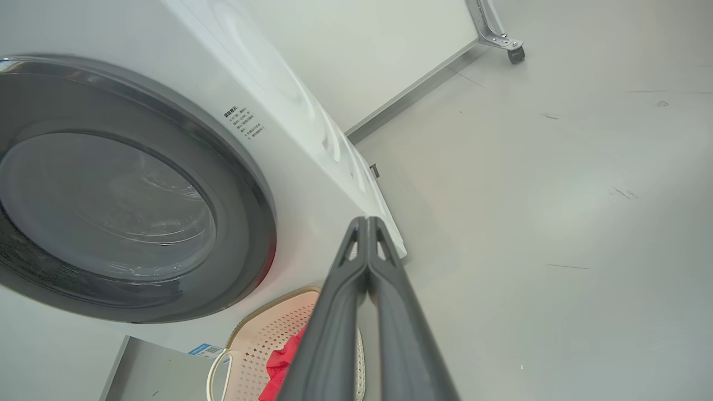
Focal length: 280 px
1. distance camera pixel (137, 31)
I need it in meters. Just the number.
0.291
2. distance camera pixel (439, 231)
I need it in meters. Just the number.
0.638
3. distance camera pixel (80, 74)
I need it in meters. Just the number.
0.275
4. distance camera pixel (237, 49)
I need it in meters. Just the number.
0.404
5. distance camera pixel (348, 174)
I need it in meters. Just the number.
0.556
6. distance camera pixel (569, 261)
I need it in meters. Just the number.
0.445
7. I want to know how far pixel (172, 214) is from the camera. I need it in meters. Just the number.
0.478
